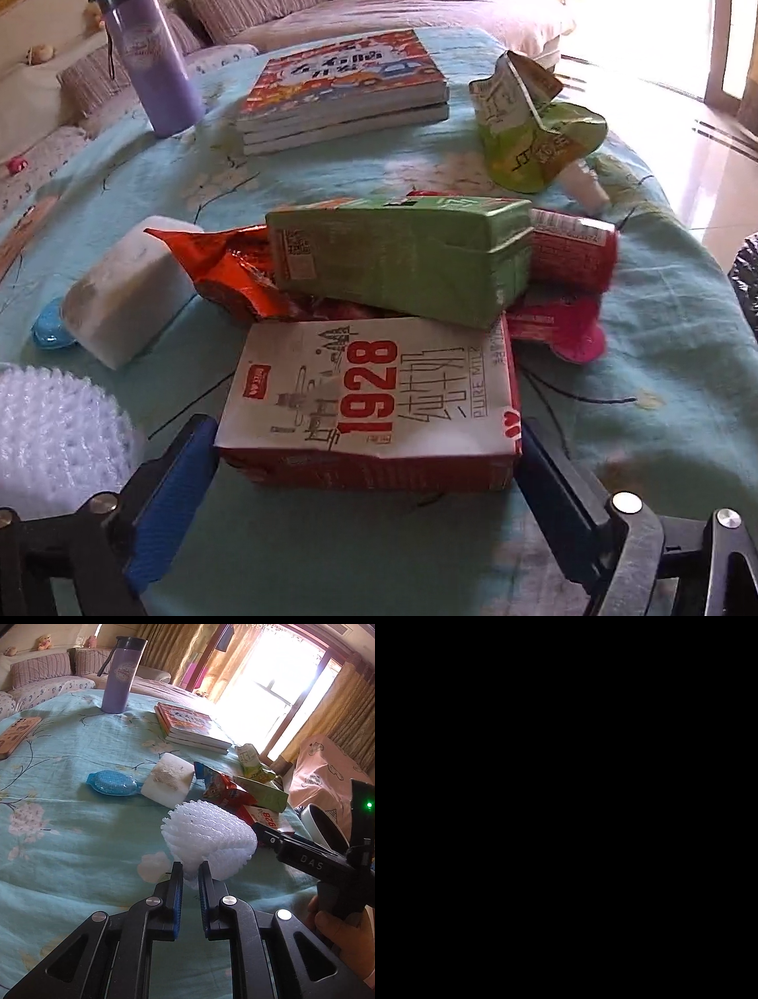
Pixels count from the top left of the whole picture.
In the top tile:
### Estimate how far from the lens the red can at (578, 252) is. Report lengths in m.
I'd say 0.136 m.

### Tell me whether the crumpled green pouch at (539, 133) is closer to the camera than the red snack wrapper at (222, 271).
no

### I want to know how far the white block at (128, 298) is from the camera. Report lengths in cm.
The depth is 15.8 cm.

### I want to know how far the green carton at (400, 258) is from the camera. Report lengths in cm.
Looks like 12.1 cm.

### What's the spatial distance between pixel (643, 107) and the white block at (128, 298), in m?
My estimate is 1.910 m.

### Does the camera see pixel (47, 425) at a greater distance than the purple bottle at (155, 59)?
no

